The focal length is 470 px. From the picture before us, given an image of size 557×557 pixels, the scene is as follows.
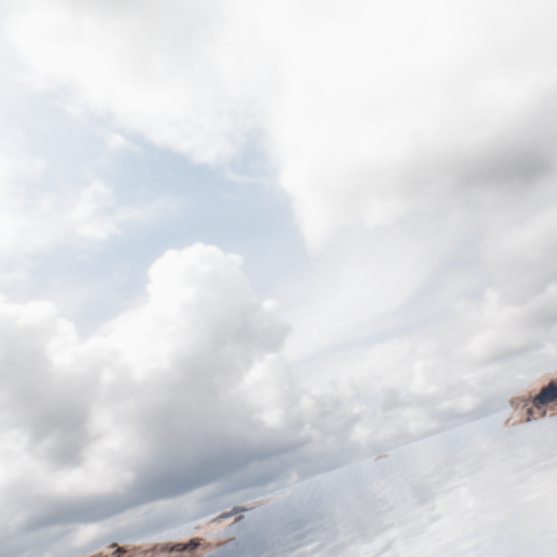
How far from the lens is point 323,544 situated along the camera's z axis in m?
69.0

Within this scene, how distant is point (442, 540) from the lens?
4493 cm

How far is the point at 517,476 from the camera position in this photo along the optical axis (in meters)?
64.2

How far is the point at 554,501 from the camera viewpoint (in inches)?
1698

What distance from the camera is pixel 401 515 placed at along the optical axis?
68.9 meters

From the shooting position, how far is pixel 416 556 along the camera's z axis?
42.9 meters

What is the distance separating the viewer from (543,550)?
31198mm

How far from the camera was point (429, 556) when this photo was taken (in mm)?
41166

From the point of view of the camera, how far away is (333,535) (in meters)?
73.5
